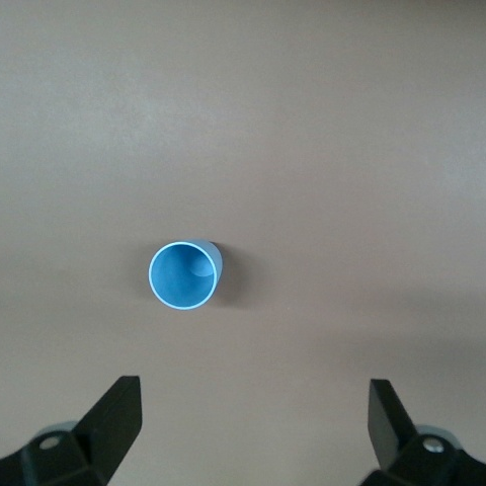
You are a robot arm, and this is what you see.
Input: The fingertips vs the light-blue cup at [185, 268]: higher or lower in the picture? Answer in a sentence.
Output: In the picture, the fingertips appear lower than the light-blue cup at [185, 268].
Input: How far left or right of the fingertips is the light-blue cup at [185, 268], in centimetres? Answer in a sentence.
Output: I need to move sideways to line up with the light-blue cup at [185, 268], and the move is 12.0 centimetres left.
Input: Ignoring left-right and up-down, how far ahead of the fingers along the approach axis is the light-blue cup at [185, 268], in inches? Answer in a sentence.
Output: The remaining forward travel before the fingers are even with the light-blue cup at [185, 268] is 14.7 inches.
